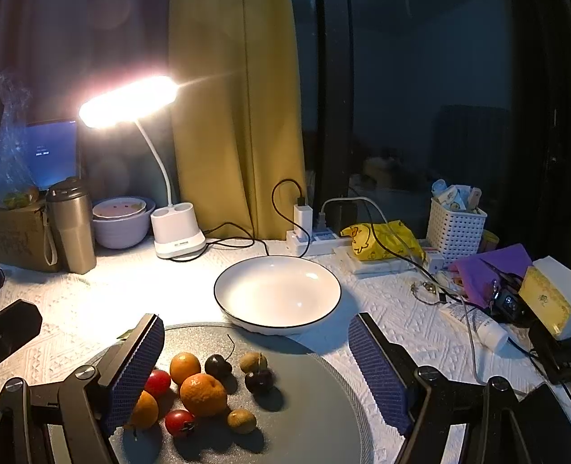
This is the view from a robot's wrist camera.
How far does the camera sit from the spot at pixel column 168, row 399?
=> approximately 0.222m
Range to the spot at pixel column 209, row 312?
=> approximately 0.366m
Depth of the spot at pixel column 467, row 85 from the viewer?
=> approximately 0.559m
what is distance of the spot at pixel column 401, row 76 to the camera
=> approximately 0.536m
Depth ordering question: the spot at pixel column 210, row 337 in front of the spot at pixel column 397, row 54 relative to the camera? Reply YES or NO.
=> YES
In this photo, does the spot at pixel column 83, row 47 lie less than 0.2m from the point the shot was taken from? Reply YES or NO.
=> NO
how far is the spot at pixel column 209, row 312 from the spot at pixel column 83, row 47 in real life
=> approximately 0.627m
